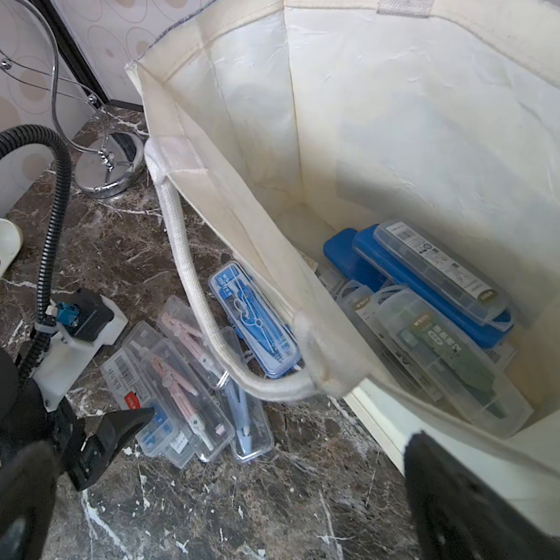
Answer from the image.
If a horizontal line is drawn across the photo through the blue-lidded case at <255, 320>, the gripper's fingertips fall below it.
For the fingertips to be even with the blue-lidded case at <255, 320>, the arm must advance 0.30 metres.
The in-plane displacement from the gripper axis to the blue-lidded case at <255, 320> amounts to 0.03 metres to the right and 0.18 metres down.
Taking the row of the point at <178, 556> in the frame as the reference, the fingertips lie above it.
